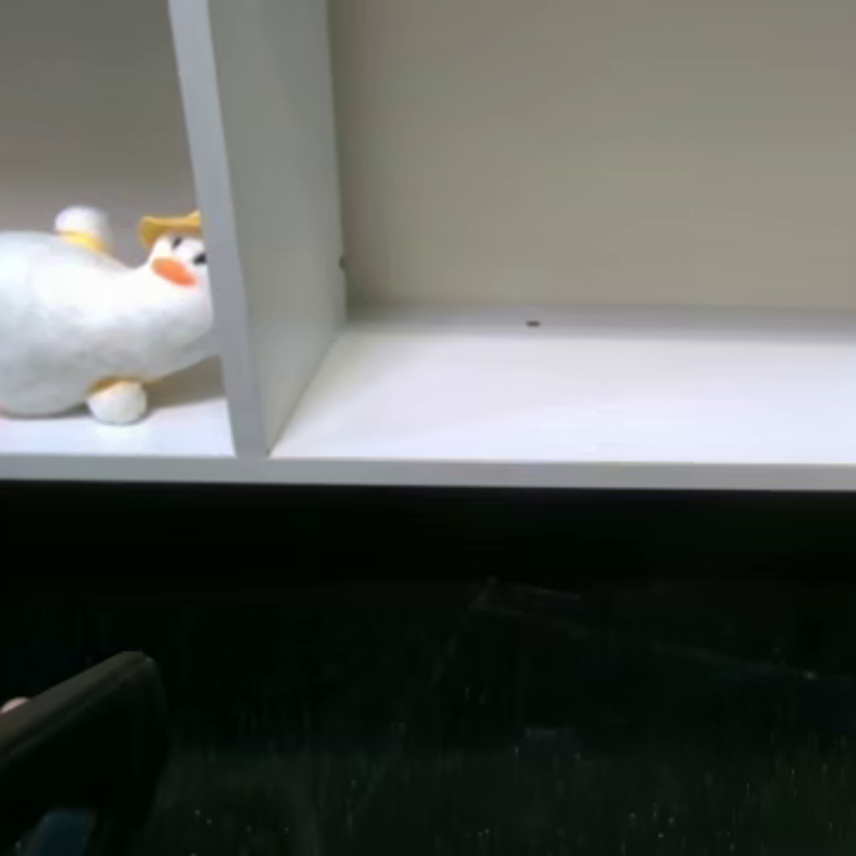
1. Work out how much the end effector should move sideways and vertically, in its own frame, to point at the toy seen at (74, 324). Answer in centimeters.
19.7 centimetres left / 3.8 centimetres down.
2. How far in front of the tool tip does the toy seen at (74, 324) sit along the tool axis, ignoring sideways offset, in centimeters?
About 22.8 centimetres.
